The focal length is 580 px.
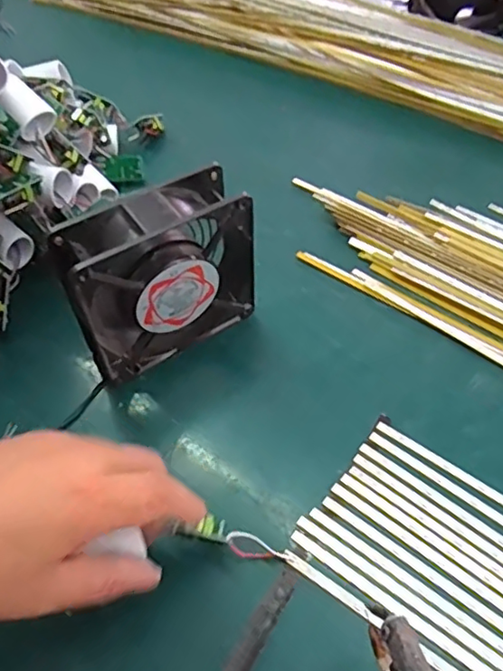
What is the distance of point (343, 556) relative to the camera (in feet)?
1.123

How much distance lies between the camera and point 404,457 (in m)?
0.379

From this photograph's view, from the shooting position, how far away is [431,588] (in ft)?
1.091

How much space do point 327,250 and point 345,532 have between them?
238 millimetres

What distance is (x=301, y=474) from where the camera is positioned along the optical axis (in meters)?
0.375

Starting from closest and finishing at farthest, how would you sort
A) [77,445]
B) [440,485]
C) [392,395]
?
[77,445], [440,485], [392,395]

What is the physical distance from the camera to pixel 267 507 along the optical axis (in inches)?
14.24

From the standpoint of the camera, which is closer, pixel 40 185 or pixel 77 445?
pixel 77 445

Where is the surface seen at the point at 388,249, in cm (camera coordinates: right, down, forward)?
(11.5, -7.2, 48.2)

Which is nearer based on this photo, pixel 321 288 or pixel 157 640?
pixel 157 640

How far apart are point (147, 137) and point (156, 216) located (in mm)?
273

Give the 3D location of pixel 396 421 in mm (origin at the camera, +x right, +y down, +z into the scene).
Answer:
(101, 60, 396)

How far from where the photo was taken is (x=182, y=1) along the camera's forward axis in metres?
0.699

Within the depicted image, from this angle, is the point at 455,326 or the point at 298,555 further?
the point at 455,326

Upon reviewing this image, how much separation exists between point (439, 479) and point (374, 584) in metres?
0.080

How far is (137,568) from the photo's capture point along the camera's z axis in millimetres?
285

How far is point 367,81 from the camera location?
24.46 inches

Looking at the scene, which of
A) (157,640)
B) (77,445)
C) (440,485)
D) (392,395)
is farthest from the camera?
(392,395)

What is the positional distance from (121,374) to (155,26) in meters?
0.493

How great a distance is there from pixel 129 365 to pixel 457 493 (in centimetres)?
23.5

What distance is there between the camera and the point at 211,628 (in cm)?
33.1

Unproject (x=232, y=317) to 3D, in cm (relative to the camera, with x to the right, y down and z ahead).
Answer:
(-1.4, -1.3, 44.5)

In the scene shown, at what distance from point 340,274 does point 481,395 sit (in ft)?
0.482
